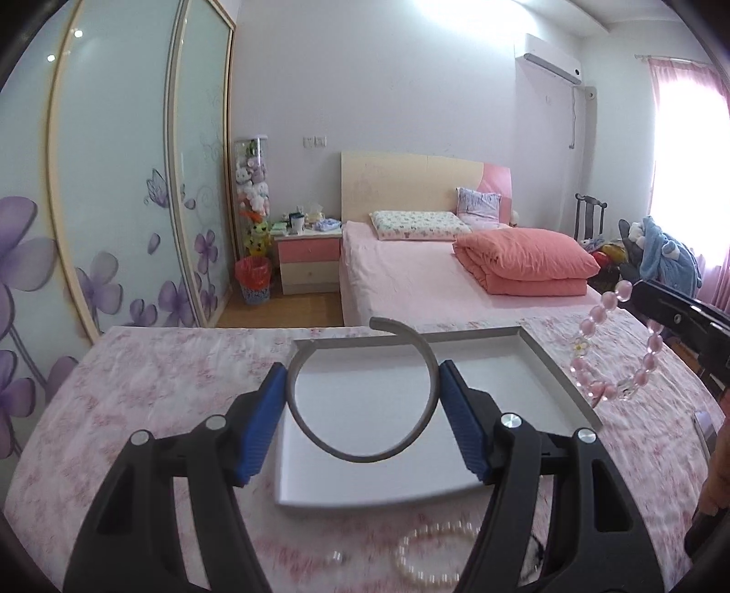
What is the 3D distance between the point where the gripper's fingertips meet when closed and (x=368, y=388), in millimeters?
194

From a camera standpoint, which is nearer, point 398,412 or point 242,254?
point 398,412

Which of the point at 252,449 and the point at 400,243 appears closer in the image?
the point at 252,449

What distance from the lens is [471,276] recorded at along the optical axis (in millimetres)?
1354

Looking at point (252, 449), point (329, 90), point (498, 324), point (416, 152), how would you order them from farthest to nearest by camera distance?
point (416, 152)
point (329, 90)
point (498, 324)
point (252, 449)

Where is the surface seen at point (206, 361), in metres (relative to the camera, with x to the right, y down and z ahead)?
(-0.216, 0.088, 0.335)

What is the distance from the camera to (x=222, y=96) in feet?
4.90

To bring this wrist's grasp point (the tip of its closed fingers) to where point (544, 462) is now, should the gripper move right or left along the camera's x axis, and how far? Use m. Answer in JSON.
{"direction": "right", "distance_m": 0.052}

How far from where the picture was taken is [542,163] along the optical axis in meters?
2.12

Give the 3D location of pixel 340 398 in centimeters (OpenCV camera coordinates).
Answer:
(-2.6, 11.2, 29.7)

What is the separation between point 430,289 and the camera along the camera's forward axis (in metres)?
1.22

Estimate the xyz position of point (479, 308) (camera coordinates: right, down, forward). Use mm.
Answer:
(480, 44, 1094)

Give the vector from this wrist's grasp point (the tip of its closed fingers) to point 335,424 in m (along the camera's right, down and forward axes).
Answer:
(-0.029, 0.095, 0.135)

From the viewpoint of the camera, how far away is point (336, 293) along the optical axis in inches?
81.39

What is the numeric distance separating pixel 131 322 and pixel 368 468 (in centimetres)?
111.7

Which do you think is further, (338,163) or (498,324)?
(338,163)

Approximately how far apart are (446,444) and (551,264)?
1.21 metres

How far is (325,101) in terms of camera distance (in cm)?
172.9

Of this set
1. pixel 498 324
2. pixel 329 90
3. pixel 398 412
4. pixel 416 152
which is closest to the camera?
pixel 398 412

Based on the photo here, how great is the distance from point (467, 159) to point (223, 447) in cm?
250.3

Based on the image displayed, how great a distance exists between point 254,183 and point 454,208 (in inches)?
61.92

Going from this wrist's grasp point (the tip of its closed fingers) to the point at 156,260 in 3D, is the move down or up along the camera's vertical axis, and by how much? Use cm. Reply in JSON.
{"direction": "up", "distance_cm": 20.7}

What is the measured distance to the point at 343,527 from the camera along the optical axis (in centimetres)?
16.7

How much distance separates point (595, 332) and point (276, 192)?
216.2 cm

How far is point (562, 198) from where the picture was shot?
7.594 feet

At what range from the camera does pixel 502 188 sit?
2.10 m

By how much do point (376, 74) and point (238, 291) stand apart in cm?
203.7
